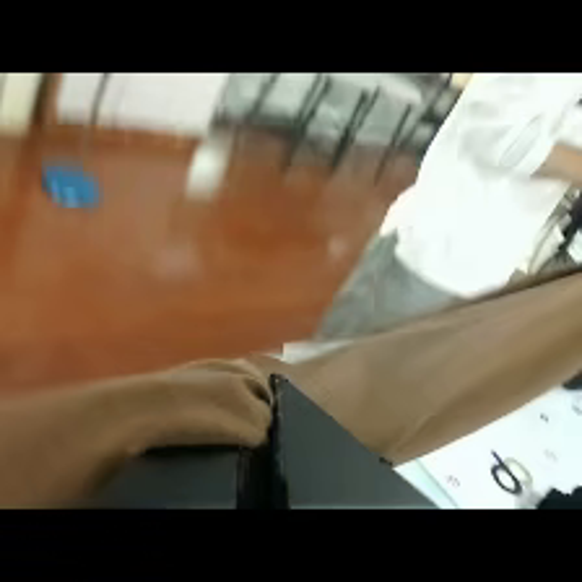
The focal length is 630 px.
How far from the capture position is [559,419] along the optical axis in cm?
133.7

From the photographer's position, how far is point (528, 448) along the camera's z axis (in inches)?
47.05

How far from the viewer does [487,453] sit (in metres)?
1.121

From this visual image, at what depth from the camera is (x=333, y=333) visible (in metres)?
1.298

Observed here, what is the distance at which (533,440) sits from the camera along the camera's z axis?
122.6cm

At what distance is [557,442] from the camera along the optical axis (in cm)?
125.7

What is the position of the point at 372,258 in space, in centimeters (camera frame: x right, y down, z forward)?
(20.6, -8.7, 127.0)

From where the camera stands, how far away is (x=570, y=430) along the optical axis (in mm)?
1322

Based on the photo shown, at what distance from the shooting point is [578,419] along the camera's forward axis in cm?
137.0

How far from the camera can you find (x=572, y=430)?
1.326 m

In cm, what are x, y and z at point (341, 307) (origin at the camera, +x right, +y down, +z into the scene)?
(14.9, 1.4, 132.6)

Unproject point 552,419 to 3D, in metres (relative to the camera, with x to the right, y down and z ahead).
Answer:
(0.595, 0.252, 1.323)
